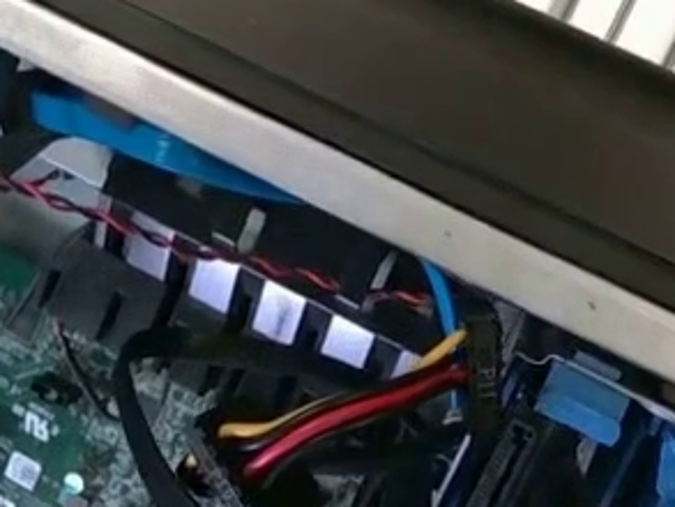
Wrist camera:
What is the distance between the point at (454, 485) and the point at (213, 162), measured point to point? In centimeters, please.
~8.3 centimeters
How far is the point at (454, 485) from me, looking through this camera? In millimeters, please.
The camera is 188 millimeters from the point at (454, 485).
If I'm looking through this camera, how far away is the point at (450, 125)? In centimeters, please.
Somewhere near 15.9 centimeters.
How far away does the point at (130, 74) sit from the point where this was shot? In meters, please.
Its depth is about 0.176 meters.
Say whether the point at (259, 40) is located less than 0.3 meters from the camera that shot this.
Yes
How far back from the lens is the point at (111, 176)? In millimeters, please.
I'd estimate 255 millimeters.
